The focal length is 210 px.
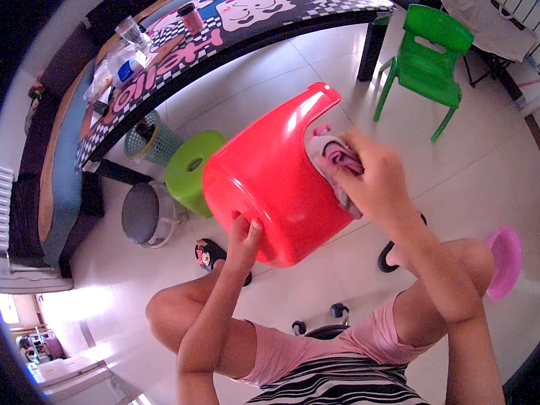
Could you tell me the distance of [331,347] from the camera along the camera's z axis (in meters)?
0.387

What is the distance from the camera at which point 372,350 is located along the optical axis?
323mm

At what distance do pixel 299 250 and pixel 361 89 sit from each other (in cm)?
79.4

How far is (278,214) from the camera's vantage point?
292 millimetres

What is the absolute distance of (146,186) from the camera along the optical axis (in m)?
0.734

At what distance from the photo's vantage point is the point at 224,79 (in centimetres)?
88.5

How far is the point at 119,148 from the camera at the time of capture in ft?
2.344

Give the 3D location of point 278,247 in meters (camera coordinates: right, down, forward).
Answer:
(0.012, 0.066, 0.302)

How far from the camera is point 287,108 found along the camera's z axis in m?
0.301

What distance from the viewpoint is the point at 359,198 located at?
21.2 cm

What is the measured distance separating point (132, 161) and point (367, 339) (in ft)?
3.264

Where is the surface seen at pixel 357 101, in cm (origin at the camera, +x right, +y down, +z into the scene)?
(35.9, -43.6, 75.6)

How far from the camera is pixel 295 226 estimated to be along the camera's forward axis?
29.6cm

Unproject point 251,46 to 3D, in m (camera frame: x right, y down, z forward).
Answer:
(-0.068, -0.418, 0.443)
